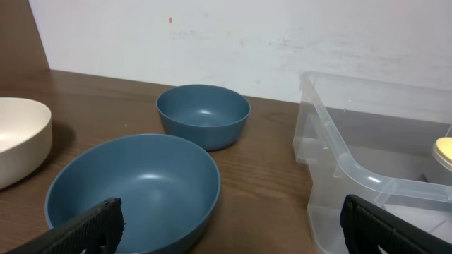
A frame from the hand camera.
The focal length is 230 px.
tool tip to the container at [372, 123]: 16.6 inches
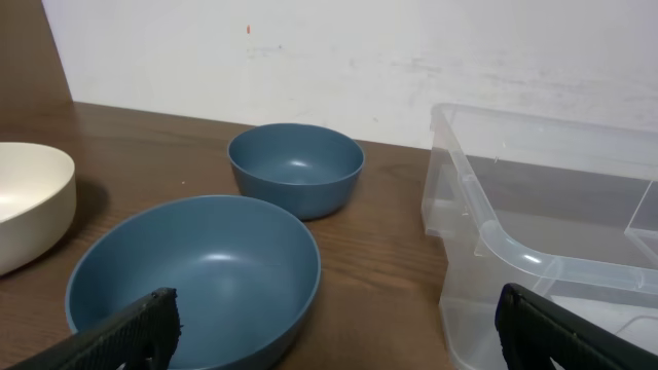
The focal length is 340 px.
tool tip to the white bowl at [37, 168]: 15.9 inches
